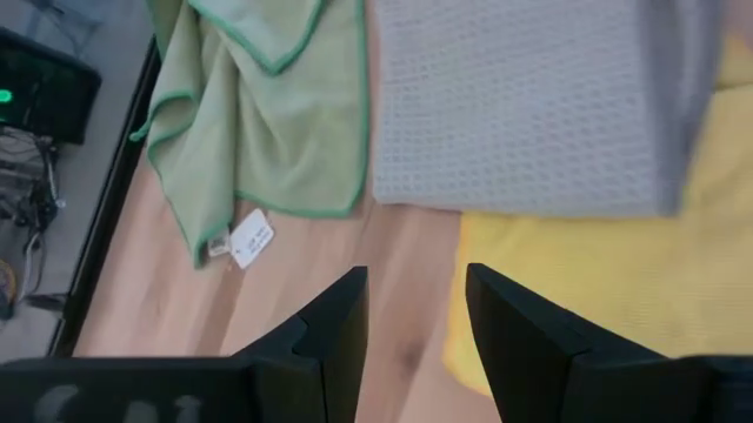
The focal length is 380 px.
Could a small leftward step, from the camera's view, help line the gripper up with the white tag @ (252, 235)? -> Yes
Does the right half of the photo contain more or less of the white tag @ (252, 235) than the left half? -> Less
